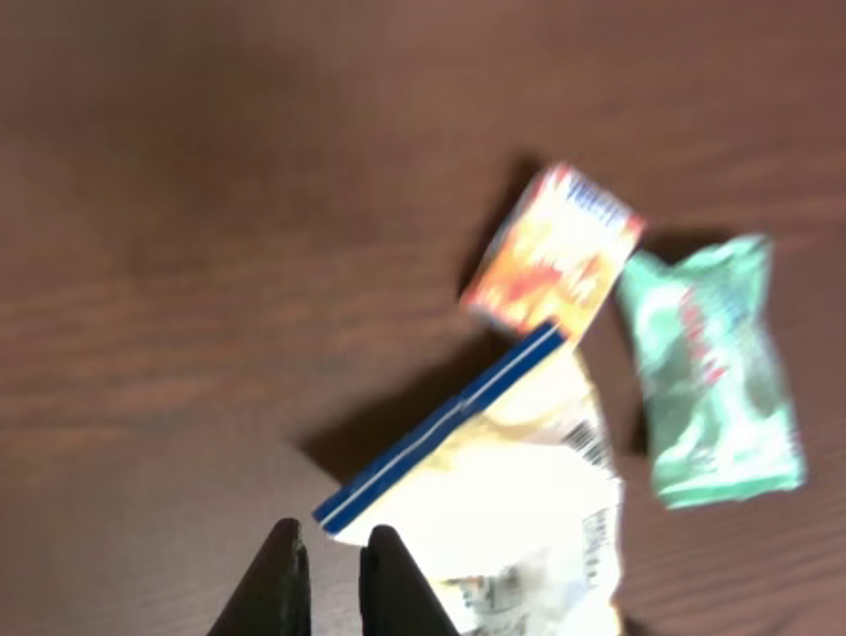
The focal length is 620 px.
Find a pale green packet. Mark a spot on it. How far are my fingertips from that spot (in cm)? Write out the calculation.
Where the fingertips would meet: pixel (337, 561), depth ≈ 9.5 cm
Pale green packet: pixel (721, 414), depth ≈ 29.6 cm
Ahead = object depth - fingertip depth = 29.6 - 9.5 = 20.1 cm
Right of the fingertips ≈ 18.4 cm
Down from the fingertips ≈ 0.1 cm
Distance = sqrt(ahead^2 + right^2 + down^2) = sqrt(20.1^2 + 18.4^2 + 0.1^2) = 27.3 cm
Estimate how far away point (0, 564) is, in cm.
27.7
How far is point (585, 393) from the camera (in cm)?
29.8
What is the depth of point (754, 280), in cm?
33.3
